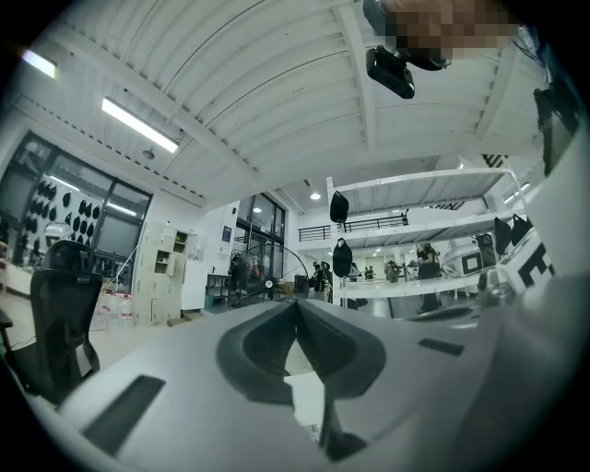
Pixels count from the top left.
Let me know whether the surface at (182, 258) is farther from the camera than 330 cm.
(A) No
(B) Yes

(A)

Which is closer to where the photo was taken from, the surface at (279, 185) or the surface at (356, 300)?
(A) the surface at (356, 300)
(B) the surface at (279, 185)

(A)

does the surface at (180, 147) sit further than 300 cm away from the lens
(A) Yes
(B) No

(B)

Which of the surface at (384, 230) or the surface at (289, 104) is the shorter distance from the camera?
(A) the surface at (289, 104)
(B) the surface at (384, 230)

(B)

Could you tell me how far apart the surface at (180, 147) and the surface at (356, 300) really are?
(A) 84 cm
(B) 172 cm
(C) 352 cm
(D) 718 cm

(C)

